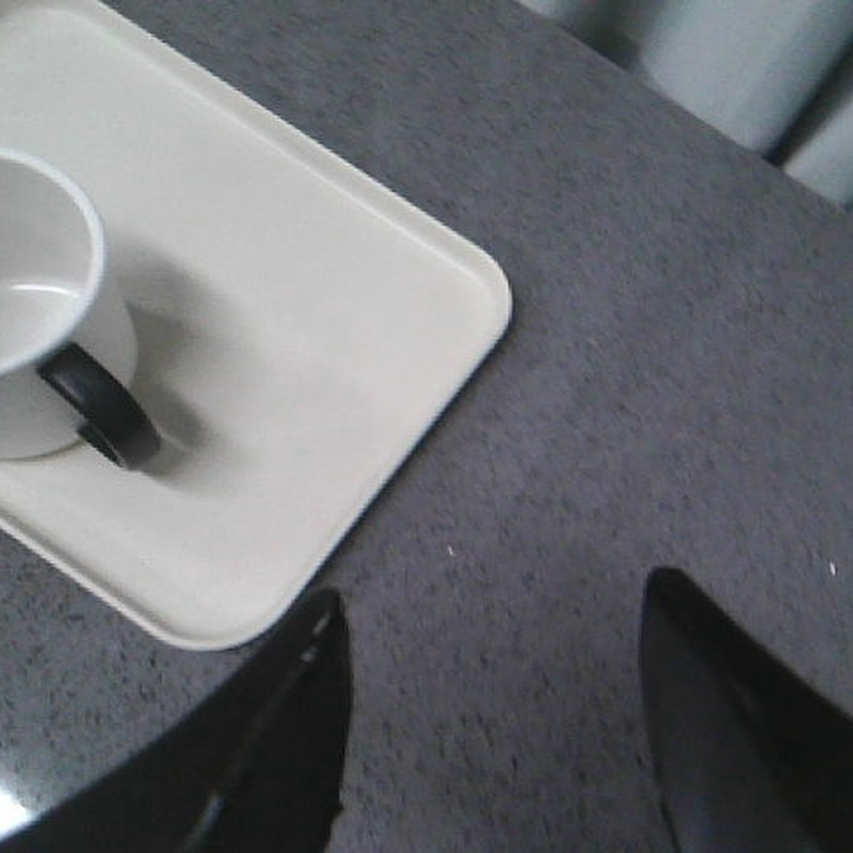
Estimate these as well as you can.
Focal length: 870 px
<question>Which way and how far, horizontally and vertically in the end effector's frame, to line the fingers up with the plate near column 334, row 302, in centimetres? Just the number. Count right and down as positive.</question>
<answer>(-7.6, 2.6)</answer>
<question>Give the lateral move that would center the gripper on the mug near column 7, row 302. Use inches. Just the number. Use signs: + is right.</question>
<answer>-8.3</answer>
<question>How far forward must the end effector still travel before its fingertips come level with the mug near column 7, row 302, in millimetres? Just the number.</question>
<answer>271</answer>
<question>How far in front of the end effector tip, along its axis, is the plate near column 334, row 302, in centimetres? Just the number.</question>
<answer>29.7</answer>
